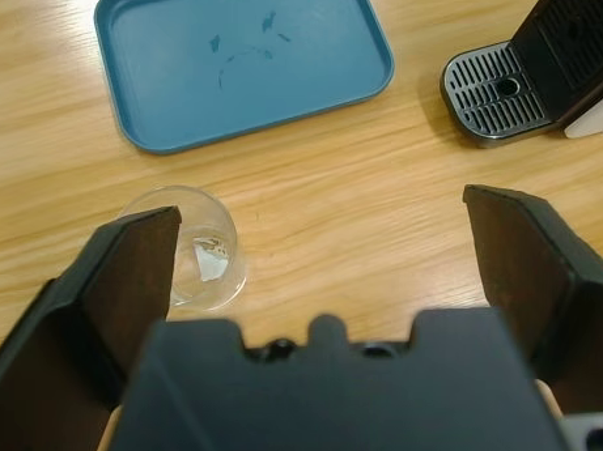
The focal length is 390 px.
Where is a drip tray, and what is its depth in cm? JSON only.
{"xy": [488, 93], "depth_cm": 32.2}
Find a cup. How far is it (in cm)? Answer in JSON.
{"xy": [209, 269], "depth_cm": 29.6}
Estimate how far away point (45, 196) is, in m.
0.306
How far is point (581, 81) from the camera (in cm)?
28.2
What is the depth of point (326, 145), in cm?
33.0
